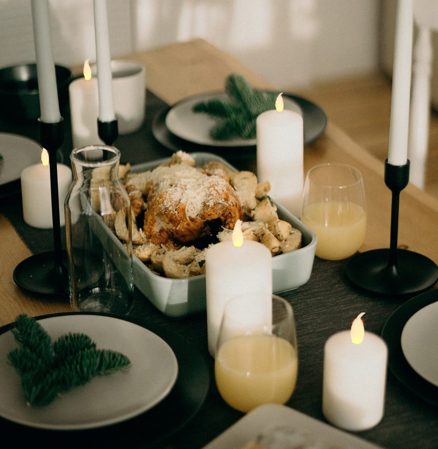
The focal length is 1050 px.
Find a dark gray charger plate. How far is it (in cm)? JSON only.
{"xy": [240, 152], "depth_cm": 152.8}
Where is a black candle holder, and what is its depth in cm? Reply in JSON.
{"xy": [55, 260], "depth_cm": 128.3}
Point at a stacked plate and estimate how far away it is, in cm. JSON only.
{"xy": [200, 125], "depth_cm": 163.5}
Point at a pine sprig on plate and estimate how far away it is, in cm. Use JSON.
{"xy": [57, 361], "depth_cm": 103.3}
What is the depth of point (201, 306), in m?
1.178
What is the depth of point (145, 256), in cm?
121.6
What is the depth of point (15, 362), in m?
1.022
